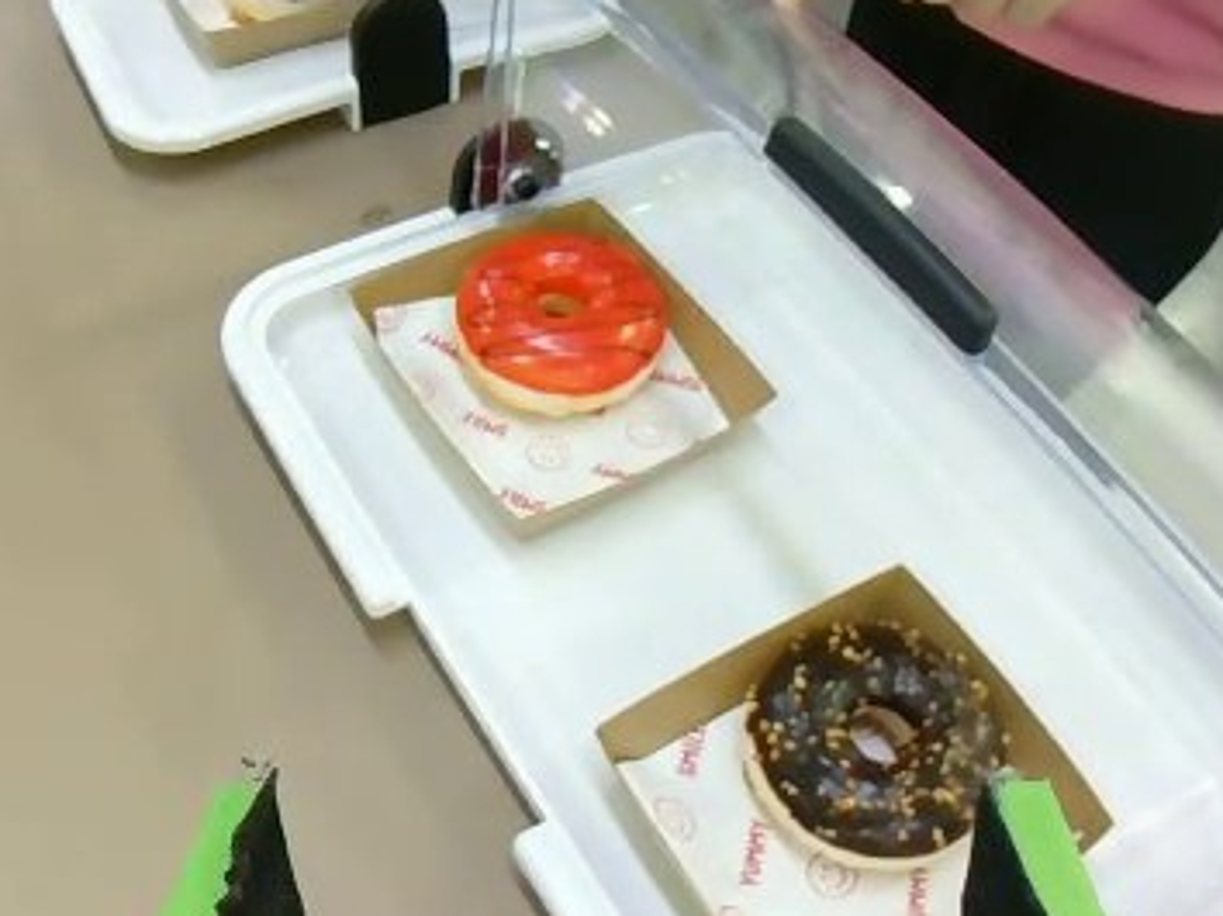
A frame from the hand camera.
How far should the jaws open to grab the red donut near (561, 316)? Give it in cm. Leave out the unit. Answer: 8.8
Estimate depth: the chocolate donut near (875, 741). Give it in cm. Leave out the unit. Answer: 42.8
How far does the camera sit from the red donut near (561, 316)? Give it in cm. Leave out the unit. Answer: 52.4
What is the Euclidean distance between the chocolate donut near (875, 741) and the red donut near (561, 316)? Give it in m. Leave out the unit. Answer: 0.218
